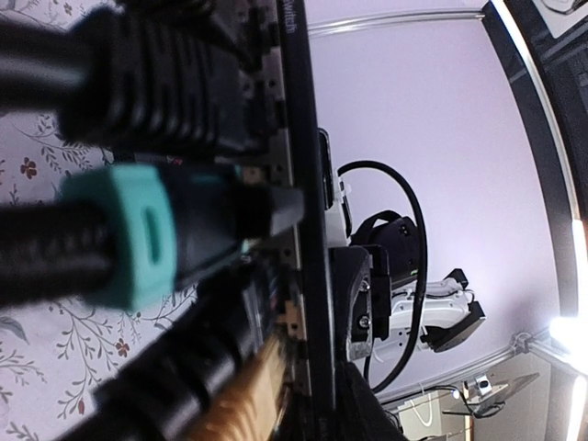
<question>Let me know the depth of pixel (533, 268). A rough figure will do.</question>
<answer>75 centimetres</answer>
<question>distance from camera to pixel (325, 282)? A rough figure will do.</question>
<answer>8 centimetres</answer>
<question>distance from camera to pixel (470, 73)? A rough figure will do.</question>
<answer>77 centimetres</answer>
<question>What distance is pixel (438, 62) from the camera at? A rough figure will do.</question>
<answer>78 centimetres</answer>
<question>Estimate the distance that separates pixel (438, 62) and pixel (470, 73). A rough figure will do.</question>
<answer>11 centimetres</answer>
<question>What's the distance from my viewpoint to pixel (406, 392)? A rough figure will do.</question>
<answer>73 centimetres</answer>
